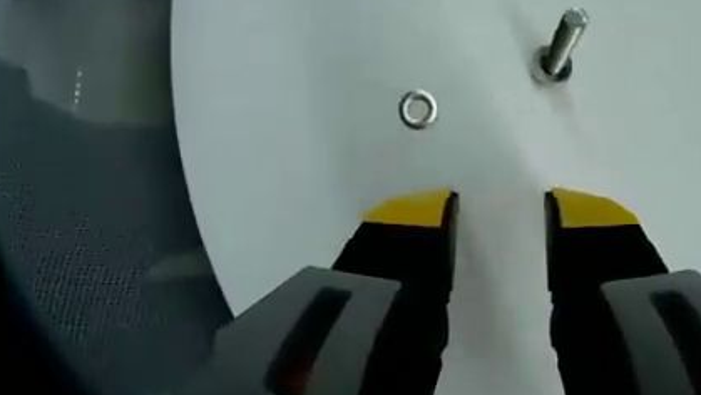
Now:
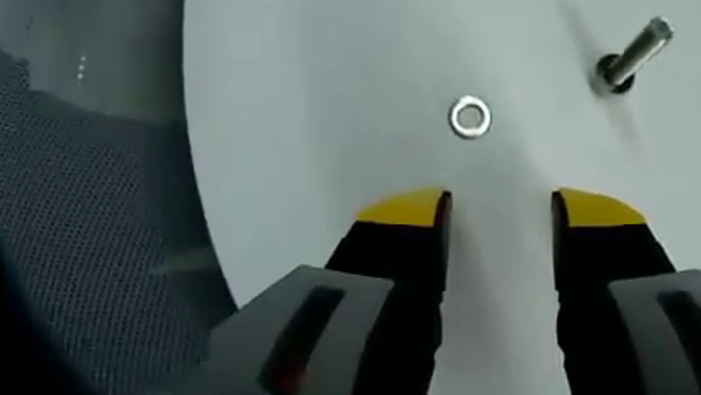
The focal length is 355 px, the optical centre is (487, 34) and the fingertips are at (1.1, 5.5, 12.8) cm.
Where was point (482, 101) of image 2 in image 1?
[430, 93]
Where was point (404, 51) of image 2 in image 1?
[364, 53]
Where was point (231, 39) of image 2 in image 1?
[215, 50]
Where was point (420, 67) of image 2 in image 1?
[378, 67]
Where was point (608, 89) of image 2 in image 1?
[547, 78]
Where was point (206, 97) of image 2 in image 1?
[194, 106]
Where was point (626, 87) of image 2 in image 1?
[565, 75]
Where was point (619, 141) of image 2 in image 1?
[562, 127]
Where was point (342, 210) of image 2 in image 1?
[327, 211]
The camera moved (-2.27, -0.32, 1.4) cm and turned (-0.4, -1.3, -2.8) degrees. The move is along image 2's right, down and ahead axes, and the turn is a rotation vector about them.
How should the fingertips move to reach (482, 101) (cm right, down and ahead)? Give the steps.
Match in image 1: (430, 93)
Lens distortion: small
Corrected for the turn = (430, 93) rotated by (0.4, 1.3, 2.8) degrees = (436, 88)
Disparity in x = 436 - 482 = -46 px
Pixels from centre = 436 - 487 = -51 px
Depth = (focal length × move right - pixels from centre × move ahead) / disparity = (355 × (-2.27) - (-51) × 1.4) / (-46) = (-805.85 - (-71.4)) / (-46) = -734.45 / (-46) = 16.0 cm
Right of the camera = (x - centre x) × depth / focal length = (482 - 487) × 16.0 / 355 = -0.2 cm
Down from the camera = (y - centre y) × depth / focal length = (101 - 34) × 16.0 / 355 = 3.0 cm
From the fingertips = (right, down, depth) - fingertips = (-0.2, 3.0, 16.0) - (1.1, 5.5, 12.8) = (-1.3, -2.5, 3.2) cm
Between the fingers? no
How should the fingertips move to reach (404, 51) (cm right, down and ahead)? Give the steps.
Match in image 1: (364, 53)
Lens distortion: too large to triangulate
Estimated depth ≈ 16.6 cm
Right of the camera = (x - centre x) × depth / focal length = (404 - 487) × 16.6 / 355 = -3.9 cm
Down from the camera = (y - centre y) × depth / focal length = (51 - 34) × 16.6 / 355 = 0.8 cm
From the fingertips = (right, down, depth) - fingertips = (-3.9, 0.8, 16.6) - (1.1, 5.5, 12.8) = (-5.0, -4.7, 3.8) cm
Between the fingers? no
